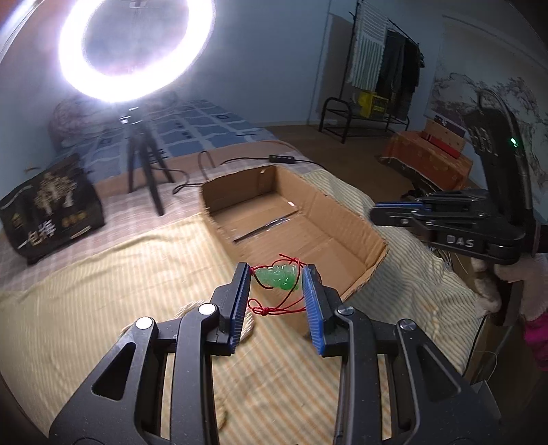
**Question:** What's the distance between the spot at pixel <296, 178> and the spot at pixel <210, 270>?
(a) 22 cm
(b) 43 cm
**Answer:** a

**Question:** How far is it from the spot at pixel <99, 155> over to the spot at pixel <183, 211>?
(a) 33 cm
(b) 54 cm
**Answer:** b

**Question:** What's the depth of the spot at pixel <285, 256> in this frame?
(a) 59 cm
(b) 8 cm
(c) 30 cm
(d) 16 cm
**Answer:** c

